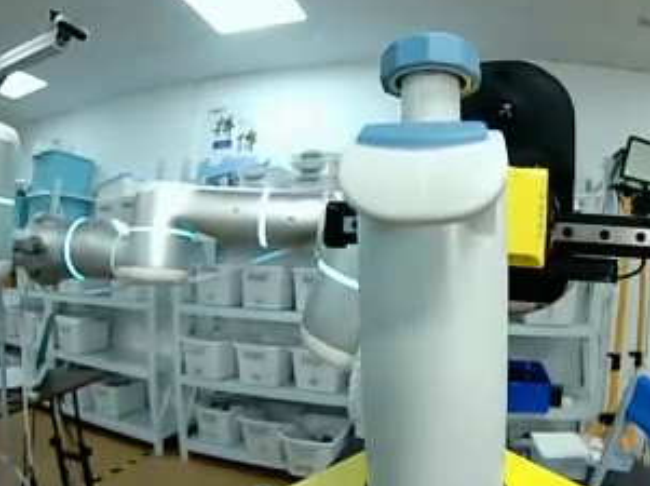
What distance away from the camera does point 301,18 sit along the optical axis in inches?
95.86

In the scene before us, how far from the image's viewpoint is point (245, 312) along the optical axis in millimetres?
2462

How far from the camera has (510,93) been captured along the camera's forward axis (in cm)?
18.3

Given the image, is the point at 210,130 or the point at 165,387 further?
the point at 210,130

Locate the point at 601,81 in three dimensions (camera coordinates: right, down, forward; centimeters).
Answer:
(171.0, -111.3, 243.0)

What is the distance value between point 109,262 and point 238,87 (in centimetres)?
273.6

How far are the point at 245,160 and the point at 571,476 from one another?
2.832 meters

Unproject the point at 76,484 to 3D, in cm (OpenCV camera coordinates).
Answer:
(-146.9, 123.2, 199.4)

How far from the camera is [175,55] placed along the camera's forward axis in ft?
9.748

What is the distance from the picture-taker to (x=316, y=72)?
305.2cm

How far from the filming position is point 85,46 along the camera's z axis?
2715 mm

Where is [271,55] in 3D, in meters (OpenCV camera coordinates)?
(-0.428, -1.295, 2.987)

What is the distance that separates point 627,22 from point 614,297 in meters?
1.548

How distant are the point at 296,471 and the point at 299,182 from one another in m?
1.514

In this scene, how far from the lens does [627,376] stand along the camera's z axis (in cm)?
200.7

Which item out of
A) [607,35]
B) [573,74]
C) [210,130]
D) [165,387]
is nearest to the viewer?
[607,35]

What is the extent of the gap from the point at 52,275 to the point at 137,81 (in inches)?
120.15

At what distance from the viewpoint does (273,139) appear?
309.7cm

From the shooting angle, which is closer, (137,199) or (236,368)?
(137,199)

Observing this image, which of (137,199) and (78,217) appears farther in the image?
(78,217)

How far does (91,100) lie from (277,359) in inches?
119.50

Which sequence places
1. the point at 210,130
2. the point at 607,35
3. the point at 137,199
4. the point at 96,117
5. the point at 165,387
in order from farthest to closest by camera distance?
the point at 96,117
the point at 210,130
the point at 165,387
the point at 607,35
the point at 137,199

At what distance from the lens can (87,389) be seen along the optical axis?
291.3 centimetres
